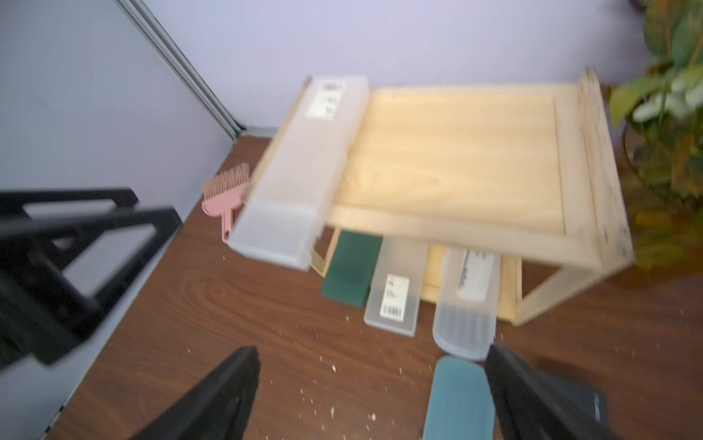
<question>Report the distance the labelled frosted case at pixel (399, 274) lies ahead of the fingertips along the gripper's heading. Use meters.</question>
<answer>0.242 metres</answer>
<question>sideways move needed to align with the labelled frosted case at pixel (399, 274) in meters?</question>
<answer>0.058 metres right</answer>
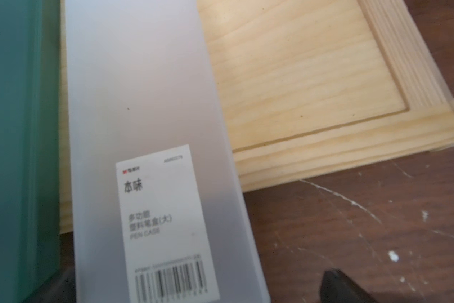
<question>sideways move needed to align with the labelled frosted case at pixel (170, 272) in meters?</question>
<answer>0.011 metres left</answer>
